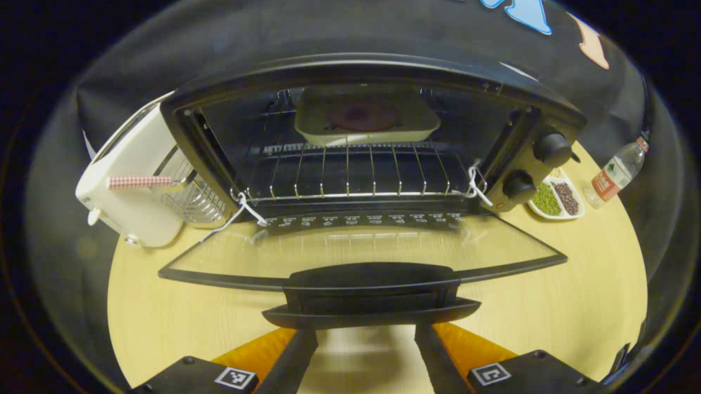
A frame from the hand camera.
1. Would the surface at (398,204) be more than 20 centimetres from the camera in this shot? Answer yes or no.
Yes.
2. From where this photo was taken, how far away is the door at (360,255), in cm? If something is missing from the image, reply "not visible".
About 22.9 centimetres.
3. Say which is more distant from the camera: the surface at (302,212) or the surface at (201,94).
The surface at (302,212).
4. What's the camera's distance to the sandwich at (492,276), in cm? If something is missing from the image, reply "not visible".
not visible
